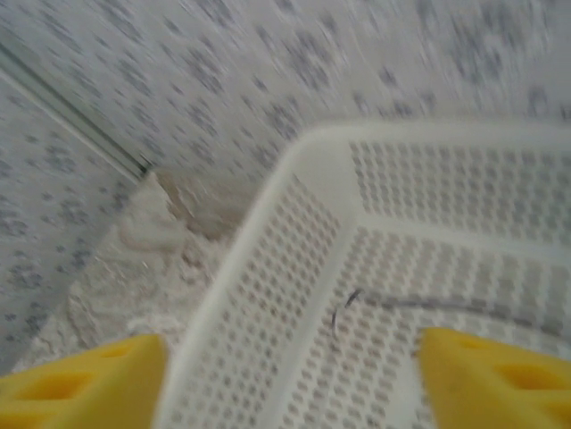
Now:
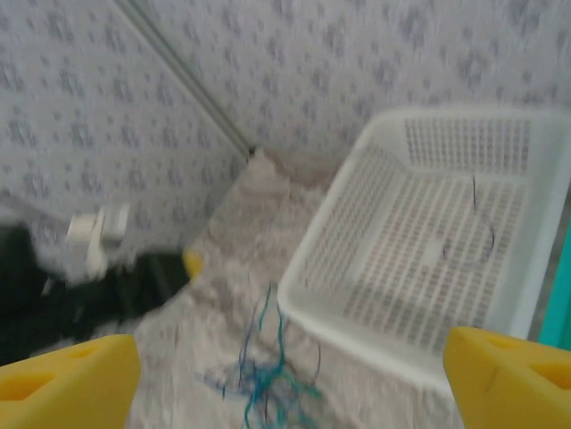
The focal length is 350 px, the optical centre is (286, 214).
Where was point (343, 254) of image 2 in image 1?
[247, 396]
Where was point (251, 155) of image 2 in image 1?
[142, 177]
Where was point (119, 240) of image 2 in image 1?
out of view
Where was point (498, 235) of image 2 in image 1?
hidden
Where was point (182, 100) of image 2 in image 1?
[9, 100]
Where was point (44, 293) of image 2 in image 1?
out of view
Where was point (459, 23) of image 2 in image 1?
out of view
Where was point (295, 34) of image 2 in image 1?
out of view
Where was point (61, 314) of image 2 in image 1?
out of view
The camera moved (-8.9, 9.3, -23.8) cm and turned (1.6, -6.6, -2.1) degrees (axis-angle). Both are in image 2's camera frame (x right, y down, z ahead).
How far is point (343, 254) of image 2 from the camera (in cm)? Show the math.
Same point in image 1: (247, 396)
Lens distortion: small
With the camera's turn undone = (247, 396) rotated by (-1.6, 6.6, 2.1) degrees = (280, 406)
Parallax in y = 406 - 254 = 152 px
Pixels from centre = 406 - 214 = 192 px
Depth = (focal length * move down - pixels from centre * move ahead) / parallax = (350 * 9.3 - 192 * (-23.8)) / 152 = (3255 - (-4569.6)) / 152 = 7824.6 / 152 = 51.5 cm
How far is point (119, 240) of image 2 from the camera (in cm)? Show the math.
Same point in image 1: out of view, so can't triangulate
Estimated depth ≈ 37.3 cm
